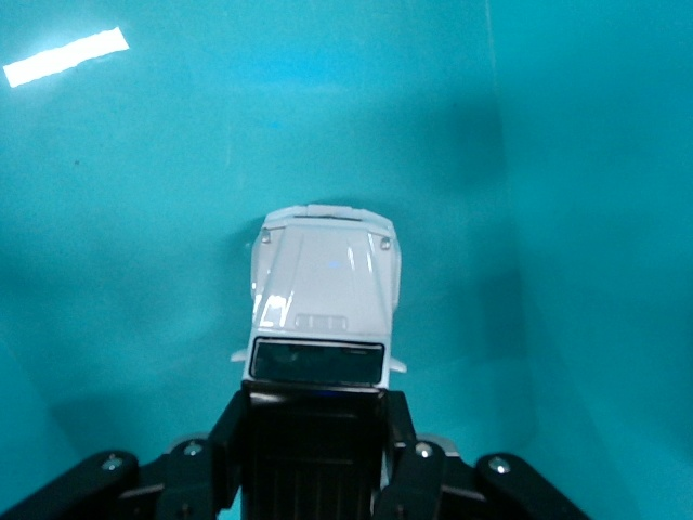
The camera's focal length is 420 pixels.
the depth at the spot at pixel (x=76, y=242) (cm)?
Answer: Its depth is about 16.3cm.
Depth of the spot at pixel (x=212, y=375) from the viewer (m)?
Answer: About 0.192m.
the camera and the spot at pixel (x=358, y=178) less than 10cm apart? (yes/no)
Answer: No.
